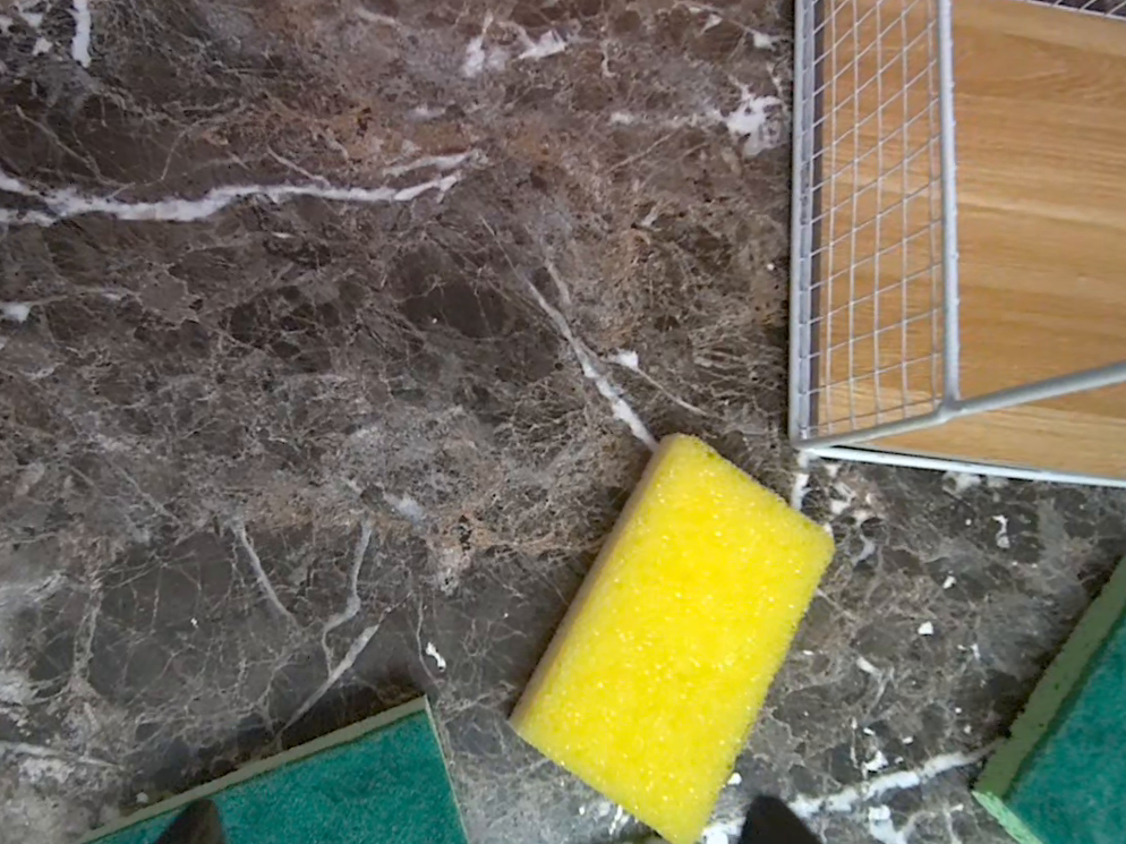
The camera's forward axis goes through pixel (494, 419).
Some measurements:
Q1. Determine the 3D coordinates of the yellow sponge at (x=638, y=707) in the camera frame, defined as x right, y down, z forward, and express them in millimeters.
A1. (55, 96, 258)

